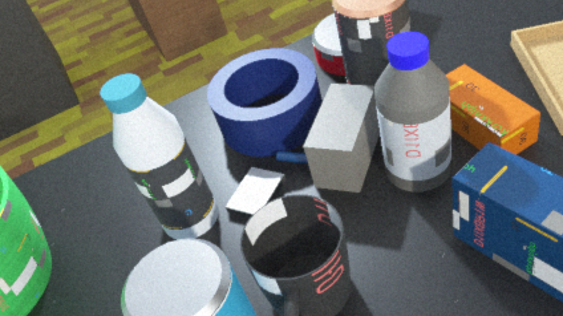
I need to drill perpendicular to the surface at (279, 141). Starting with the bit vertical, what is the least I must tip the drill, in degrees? 90°
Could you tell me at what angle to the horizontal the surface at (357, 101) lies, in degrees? 0°
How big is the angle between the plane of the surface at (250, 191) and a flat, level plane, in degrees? 0°
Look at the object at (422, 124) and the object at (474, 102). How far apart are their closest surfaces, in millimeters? 24 millimetres
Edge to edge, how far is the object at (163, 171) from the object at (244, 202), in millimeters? 9 millimetres
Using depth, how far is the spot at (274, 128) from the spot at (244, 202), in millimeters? 76 millimetres
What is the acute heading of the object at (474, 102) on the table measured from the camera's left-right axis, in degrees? 60°
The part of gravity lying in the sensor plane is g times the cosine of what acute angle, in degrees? 44°
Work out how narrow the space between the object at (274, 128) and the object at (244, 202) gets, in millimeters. 22 millimetres
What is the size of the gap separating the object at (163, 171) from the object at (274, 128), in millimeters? 58 millimetres
